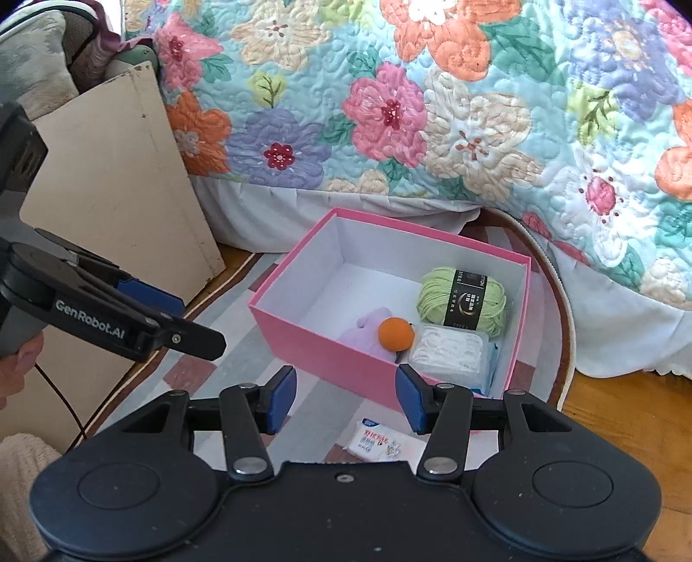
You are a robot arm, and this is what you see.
The pink box seen at (303, 342) lies at a distance from the lilac plush seen at (368, 331) of about 9.4cm.
The floral quilt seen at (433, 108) lies at a distance from the beige board seen at (113, 186) of about 41.0cm.
The green yarn ball seen at (461, 301) lies at a distance from the small white tissue packet seen at (381, 445) of about 19.4cm.
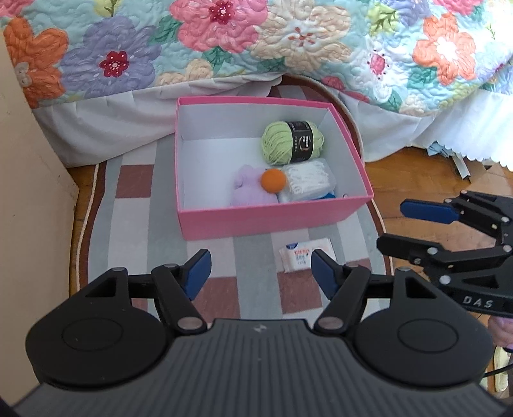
The green yarn ball seen at (288, 143) lies at a distance from the floral quilt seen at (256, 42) of about 18.2cm.
The lilac plush seen at (250, 192) lies at a distance from the rug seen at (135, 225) of about 19.5cm.
The pink box seen at (273, 221) lies at a distance from the orange ball seen at (273, 180) of about 6.9cm.
